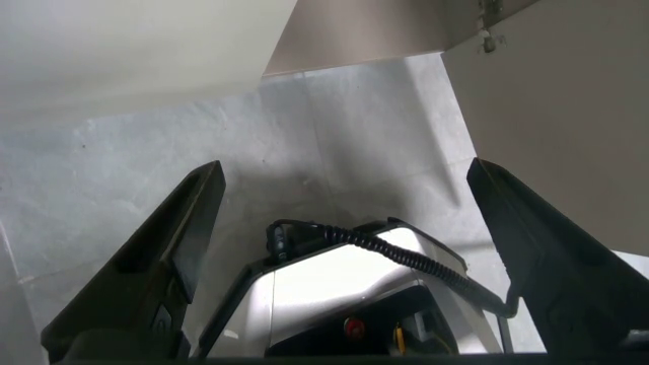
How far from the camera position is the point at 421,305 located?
1.651ft

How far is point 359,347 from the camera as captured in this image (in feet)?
1.517

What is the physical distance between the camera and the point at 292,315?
1.438ft

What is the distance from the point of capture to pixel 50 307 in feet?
1.779

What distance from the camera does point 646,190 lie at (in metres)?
0.417

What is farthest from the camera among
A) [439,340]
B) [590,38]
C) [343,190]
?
[343,190]

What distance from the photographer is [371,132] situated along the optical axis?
713 millimetres

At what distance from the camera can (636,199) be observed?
0.430 meters

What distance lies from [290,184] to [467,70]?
15.43 inches

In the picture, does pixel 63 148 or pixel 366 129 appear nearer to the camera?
pixel 63 148

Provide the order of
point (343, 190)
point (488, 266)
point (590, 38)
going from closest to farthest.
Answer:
1. point (590, 38)
2. point (343, 190)
3. point (488, 266)

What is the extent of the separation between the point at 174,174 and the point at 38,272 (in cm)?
26.3

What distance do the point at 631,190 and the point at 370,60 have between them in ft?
1.386

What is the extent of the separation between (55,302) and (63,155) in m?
0.246

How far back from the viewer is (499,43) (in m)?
0.521

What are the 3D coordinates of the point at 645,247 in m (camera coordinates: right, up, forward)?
(0.439, -0.088, 0.444)

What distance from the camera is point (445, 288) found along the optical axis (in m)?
0.519

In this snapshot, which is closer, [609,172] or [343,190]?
[609,172]

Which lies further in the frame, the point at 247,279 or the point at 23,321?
the point at 23,321

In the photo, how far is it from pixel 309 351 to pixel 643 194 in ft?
1.577

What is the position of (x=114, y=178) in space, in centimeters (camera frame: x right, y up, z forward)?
(-35.6, 0.8, 55.8)

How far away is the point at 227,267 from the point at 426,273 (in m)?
0.367

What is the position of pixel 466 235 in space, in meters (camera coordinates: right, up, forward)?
(0.361, -0.131, 0.828)
